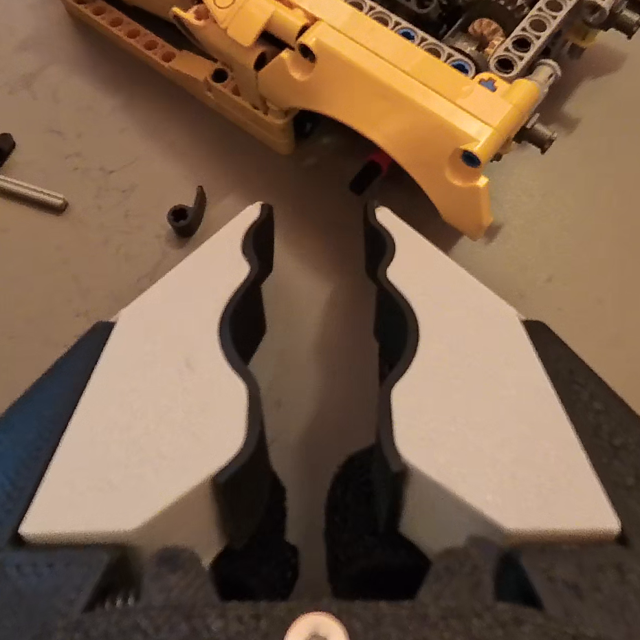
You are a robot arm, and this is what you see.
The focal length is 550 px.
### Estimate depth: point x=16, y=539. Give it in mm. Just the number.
66

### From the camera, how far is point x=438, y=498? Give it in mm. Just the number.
69

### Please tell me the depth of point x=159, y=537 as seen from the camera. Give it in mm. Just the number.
67

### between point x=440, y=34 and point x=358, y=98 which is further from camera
point x=440, y=34

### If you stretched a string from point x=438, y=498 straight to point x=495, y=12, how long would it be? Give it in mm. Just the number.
148

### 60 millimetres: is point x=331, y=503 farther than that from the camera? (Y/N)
Y.

